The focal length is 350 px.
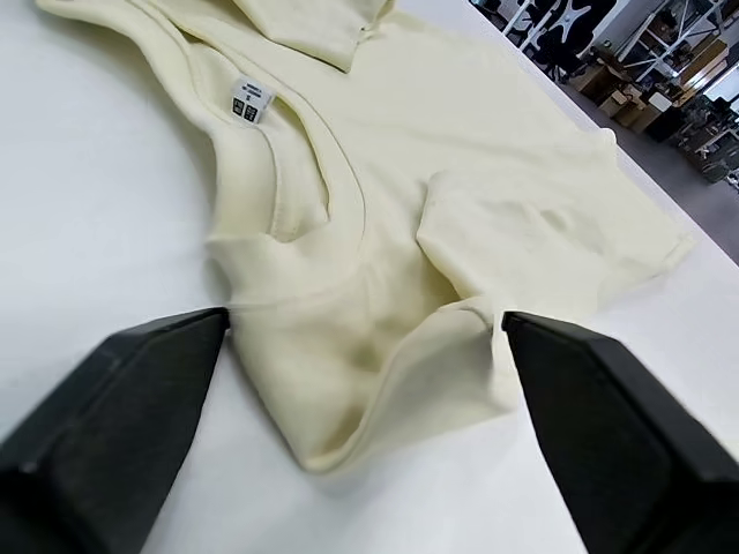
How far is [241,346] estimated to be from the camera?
3.58 inches

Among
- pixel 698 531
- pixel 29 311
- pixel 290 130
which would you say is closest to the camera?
pixel 698 531

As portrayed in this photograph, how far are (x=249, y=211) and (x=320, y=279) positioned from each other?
3.1cm

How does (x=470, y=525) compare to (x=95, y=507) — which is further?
(x=470, y=525)

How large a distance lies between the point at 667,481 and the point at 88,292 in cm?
12.6

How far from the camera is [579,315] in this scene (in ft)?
0.597

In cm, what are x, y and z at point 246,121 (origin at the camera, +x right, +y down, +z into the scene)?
(-4.4, -6.4, 12.8)

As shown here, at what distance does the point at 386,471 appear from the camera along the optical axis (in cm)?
9.8

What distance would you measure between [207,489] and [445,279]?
0.334 ft

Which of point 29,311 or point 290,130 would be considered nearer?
point 29,311

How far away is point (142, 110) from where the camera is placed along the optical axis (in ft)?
0.404

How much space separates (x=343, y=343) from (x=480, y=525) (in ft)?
0.231

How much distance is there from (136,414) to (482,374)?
84 mm

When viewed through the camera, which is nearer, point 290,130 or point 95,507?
point 95,507

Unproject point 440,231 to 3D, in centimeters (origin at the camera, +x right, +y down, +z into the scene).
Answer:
(3.0, -2.8, 14.7)

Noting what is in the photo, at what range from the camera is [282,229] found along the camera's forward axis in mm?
109

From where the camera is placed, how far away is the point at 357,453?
0.089m

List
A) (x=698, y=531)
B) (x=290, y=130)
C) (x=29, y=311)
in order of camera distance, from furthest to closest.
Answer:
(x=290, y=130)
(x=29, y=311)
(x=698, y=531)

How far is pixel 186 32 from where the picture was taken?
0.501ft

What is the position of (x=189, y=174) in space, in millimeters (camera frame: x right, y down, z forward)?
(-60, -41, 118)

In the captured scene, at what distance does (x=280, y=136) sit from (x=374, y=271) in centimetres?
5.9

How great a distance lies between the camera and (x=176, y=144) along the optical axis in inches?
4.74

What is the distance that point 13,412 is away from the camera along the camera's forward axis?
0.244ft
